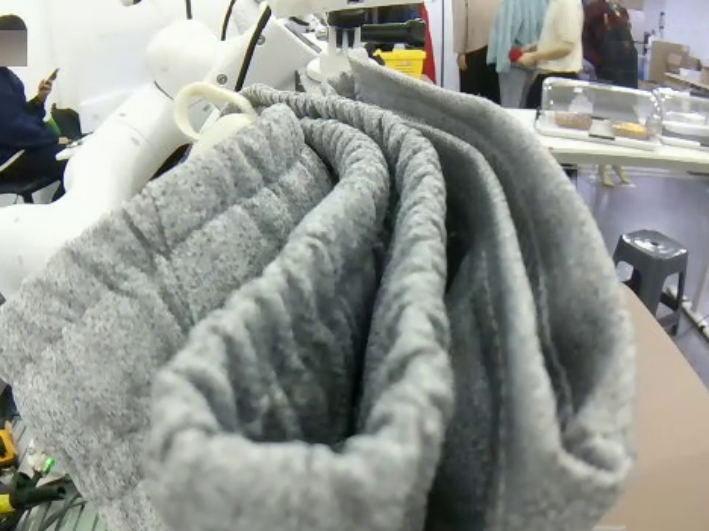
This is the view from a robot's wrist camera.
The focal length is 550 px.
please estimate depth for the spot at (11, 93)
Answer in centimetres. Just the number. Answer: 222.3
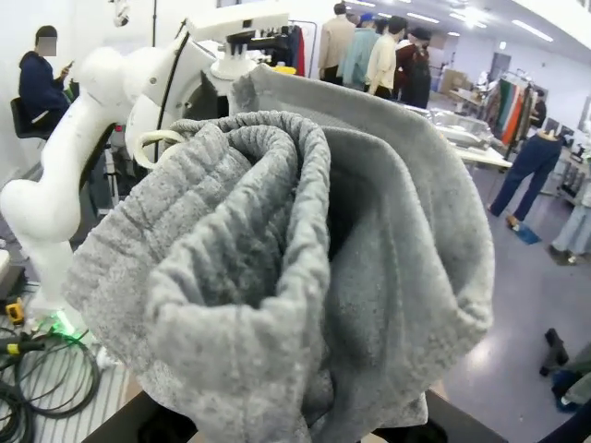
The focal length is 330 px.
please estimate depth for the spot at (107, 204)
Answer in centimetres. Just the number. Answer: 240.6
